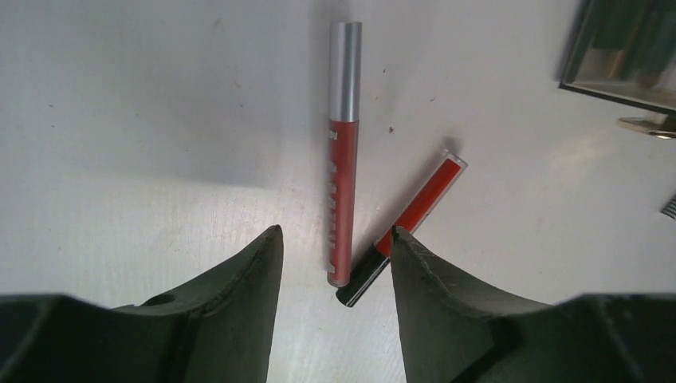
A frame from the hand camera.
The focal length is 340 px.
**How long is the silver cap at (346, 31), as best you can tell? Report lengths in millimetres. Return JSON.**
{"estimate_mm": 40}

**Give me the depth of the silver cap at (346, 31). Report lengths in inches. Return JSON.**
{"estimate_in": 5}

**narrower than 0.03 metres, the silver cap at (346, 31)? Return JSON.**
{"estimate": true}

